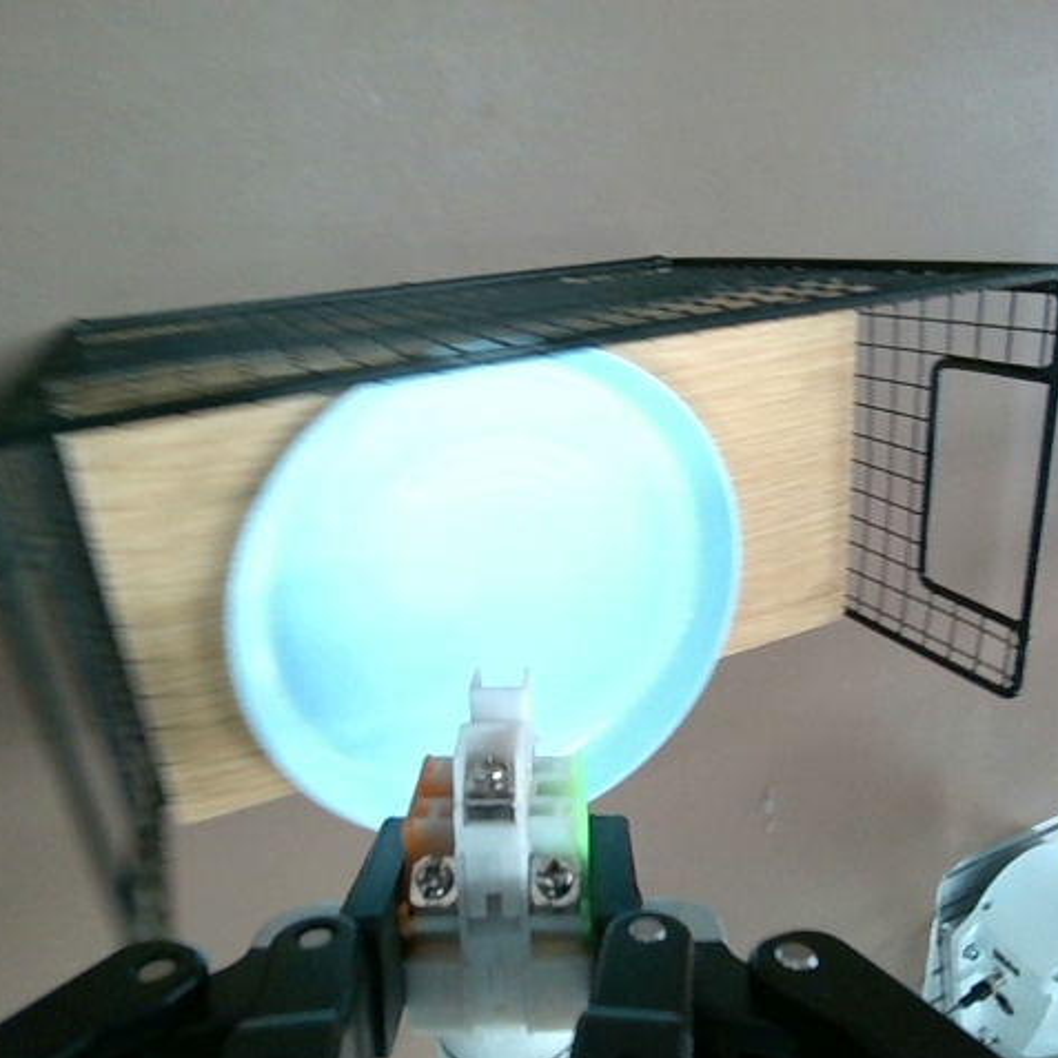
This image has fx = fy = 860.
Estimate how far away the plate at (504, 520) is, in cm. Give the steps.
Physical span ≈ 18.8 cm
Edges: (227, 621), (740, 553)
Span in the image = √((740 − 227)² + (621 − 553)²) = 517 px
Depth = focal length × physical span / span in the image = 860 × 18.8 / 517 = 31.3 cm
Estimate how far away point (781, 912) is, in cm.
70.9
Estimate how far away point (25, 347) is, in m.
0.370
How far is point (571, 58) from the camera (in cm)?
42.8
